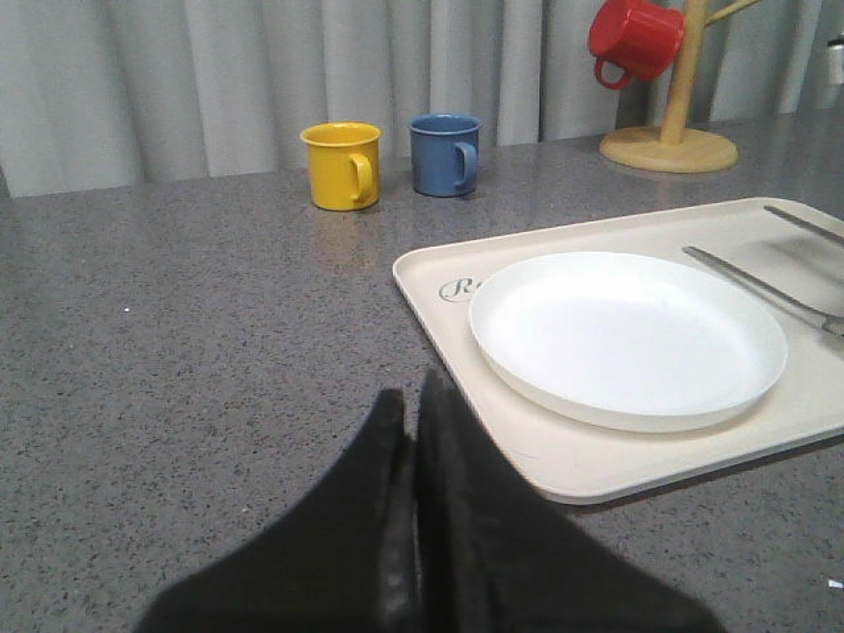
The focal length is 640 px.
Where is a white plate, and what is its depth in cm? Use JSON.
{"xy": [620, 329], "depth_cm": 42.1}
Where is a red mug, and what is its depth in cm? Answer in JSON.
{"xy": [637, 40], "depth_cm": 65.2}
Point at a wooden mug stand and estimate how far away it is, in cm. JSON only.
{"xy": [674, 132], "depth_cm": 74.9}
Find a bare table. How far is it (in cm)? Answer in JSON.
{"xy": [197, 343], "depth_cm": 42.3}
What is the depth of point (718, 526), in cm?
28.5
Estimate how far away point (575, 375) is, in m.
0.378
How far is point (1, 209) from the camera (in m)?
0.648
